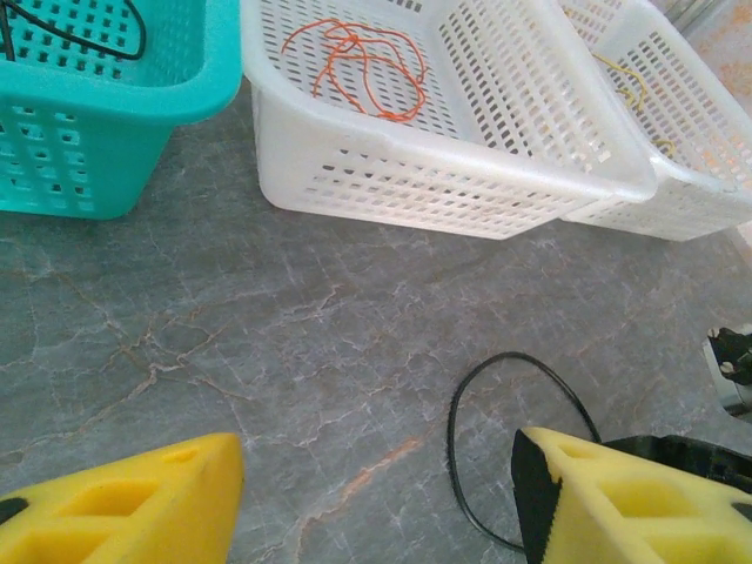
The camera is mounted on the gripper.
Horizontally in the photo, is the path from the white basket at (703, 196) to the teal basket at (68, 141) to the right or to the left?
Answer:
Left.
Is the white basket at (703, 196) supposed to come closer to the camera or go farther from the camera to get to the teal basket at (68, 141)?
Answer:
Closer.
